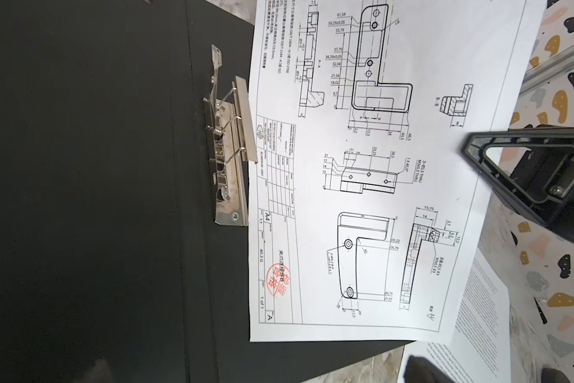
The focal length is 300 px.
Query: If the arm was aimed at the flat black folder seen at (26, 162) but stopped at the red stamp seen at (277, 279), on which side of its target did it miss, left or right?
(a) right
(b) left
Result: a
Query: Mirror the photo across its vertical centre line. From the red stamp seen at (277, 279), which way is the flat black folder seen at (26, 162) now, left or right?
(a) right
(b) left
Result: a
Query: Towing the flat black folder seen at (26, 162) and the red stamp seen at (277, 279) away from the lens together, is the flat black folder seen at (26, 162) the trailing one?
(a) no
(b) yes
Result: b
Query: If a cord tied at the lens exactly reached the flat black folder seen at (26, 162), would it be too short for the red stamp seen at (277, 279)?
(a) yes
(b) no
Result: a
